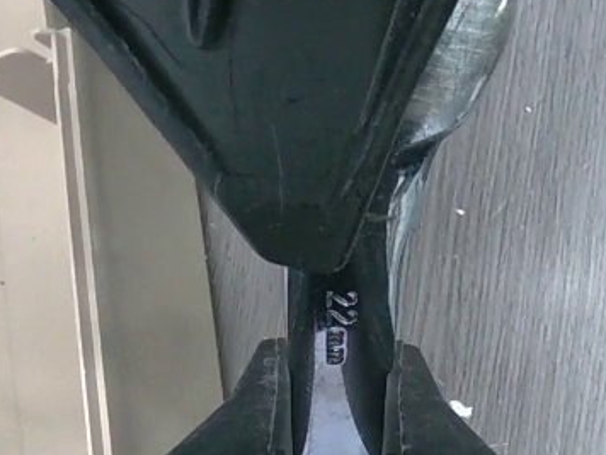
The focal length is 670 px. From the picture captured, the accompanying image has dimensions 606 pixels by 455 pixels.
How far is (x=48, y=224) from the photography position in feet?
1.104

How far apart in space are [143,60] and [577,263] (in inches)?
8.60

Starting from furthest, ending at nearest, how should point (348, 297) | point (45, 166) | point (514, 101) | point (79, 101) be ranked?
point (45, 166) > point (514, 101) > point (79, 101) > point (348, 297)

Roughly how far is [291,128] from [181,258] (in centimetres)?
19.7

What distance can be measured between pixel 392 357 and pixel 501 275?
15.5cm

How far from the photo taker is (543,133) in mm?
266

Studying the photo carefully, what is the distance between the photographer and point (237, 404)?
0.104m

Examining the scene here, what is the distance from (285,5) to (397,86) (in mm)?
15

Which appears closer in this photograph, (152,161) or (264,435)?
(264,435)

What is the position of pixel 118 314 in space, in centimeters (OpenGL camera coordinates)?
(-5.7, -2.7, -20.8)

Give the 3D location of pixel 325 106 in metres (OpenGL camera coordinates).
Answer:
(0.003, 0.014, -0.078)

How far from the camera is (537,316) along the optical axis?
0.832 feet

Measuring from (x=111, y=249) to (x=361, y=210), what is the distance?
0.464 ft

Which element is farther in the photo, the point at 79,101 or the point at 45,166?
the point at 45,166

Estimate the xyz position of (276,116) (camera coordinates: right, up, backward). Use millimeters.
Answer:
(-3, 13, -79)

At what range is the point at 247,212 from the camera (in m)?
0.087

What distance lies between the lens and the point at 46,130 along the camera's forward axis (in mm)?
348

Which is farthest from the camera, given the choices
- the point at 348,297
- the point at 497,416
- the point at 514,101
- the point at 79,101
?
the point at 514,101

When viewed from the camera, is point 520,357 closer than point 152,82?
No

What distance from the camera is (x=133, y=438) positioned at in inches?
7.88

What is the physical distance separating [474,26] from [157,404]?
167mm

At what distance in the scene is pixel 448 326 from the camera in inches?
10.42

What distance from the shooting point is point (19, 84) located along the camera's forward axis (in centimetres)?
23.7
